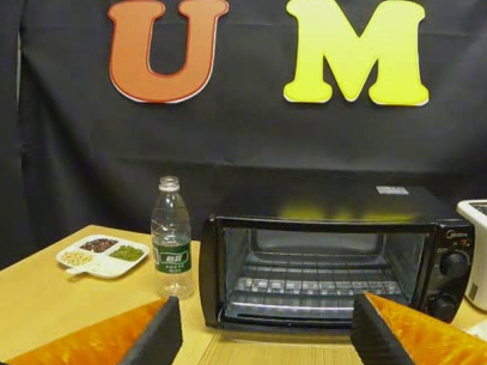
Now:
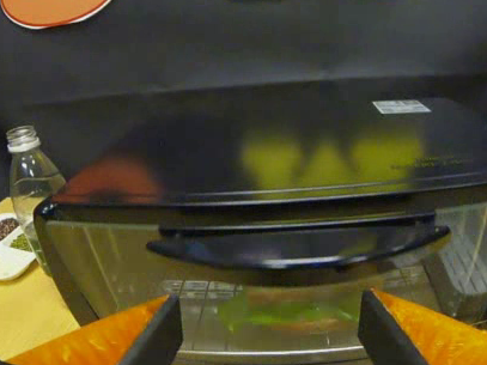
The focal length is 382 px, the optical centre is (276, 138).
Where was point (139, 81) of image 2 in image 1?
[214, 154]
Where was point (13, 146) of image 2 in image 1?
[164, 187]
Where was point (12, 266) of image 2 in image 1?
[115, 269]
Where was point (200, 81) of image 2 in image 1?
[259, 160]
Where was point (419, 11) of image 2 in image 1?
[421, 123]
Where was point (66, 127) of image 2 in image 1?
[150, 179]
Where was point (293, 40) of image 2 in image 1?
[329, 138]
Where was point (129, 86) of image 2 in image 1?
[206, 157]
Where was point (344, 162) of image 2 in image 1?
[354, 214]
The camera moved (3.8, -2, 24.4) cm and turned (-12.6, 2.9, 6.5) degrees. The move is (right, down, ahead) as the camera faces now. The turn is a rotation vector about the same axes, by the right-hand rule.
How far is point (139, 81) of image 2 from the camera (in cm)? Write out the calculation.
Same point in image 1: (214, 154)
Lens distortion: too large to triangulate
Estimated depth: about 59.6 cm
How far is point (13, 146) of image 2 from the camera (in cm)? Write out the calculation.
Same point in image 1: (164, 187)
Lens distortion: too large to triangulate
Estimated depth: about 26.8 cm
